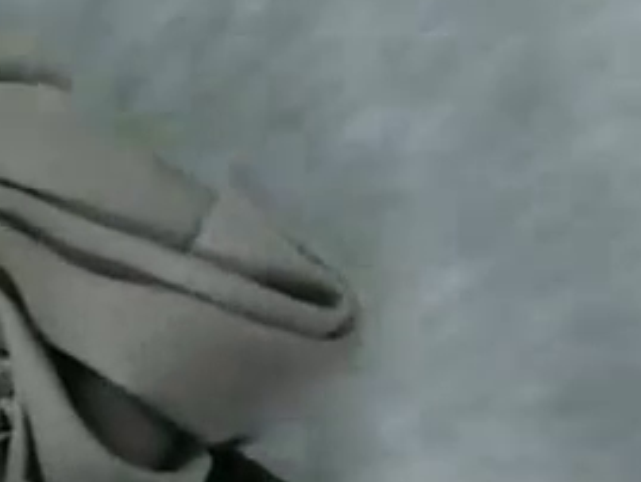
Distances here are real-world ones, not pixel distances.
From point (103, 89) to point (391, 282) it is 6 cm.
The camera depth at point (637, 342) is 19 cm.
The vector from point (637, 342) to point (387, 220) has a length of 5 cm.
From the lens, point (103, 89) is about 18 cm away.
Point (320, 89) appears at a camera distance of 18 cm.
